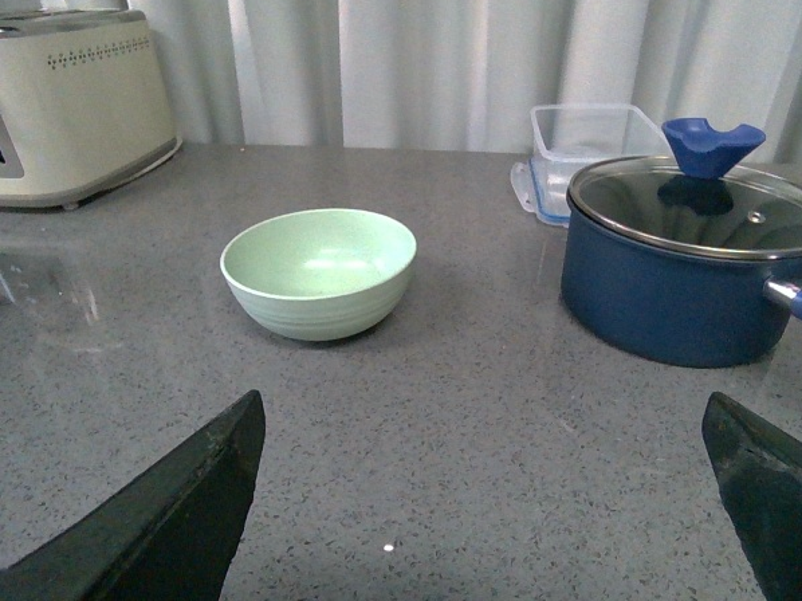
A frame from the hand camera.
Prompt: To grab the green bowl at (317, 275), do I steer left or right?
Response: left

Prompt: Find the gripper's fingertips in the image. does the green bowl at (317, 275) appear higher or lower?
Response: higher

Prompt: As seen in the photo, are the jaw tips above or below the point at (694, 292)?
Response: below

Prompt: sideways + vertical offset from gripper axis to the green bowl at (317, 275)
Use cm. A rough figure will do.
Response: 10 to the left, then 14 down

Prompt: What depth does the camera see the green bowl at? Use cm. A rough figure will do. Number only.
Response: 43

